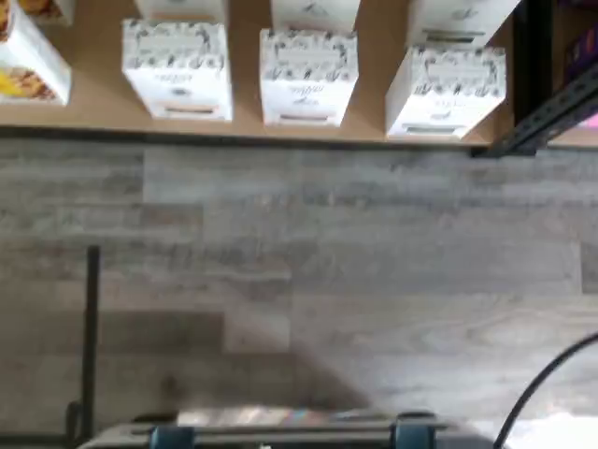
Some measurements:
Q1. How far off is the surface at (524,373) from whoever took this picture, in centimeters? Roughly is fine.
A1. Around 92 centimeters

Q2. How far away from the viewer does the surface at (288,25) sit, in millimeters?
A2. Around 831 millimeters

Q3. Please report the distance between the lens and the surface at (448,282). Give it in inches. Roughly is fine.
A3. Around 37 inches

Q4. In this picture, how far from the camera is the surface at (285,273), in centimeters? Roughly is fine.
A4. Around 92 centimeters

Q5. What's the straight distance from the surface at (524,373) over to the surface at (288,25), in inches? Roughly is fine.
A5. Around 26 inches

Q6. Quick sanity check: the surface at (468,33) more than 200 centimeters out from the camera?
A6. No

